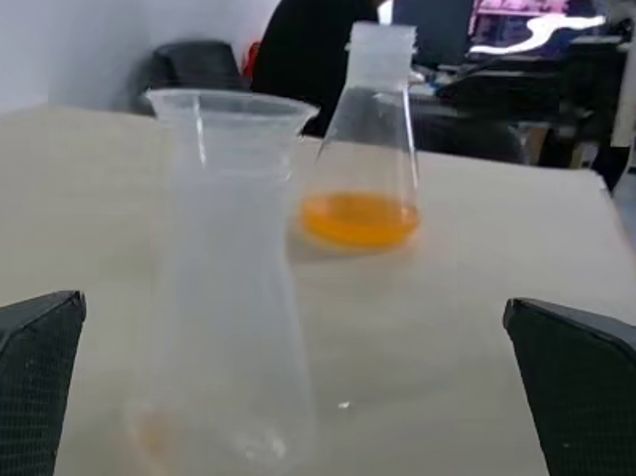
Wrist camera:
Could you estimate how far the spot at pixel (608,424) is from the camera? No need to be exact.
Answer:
8 centimetres from the camera.
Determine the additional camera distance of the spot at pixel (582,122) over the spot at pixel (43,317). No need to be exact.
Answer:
29 centimetres farther.
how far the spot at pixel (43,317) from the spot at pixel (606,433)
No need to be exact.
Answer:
About 7 centimetres apart.
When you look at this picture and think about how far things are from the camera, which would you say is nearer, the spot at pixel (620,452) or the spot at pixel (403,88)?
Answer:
The spot at pixel (620,452) is nearer.
